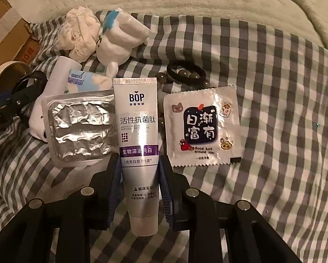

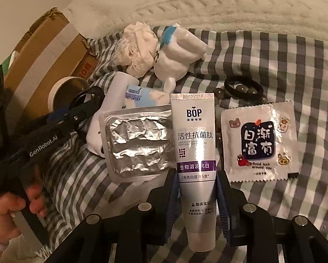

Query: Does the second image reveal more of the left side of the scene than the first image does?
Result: yes
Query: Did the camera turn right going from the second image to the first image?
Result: yes
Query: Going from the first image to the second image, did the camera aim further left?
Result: yes
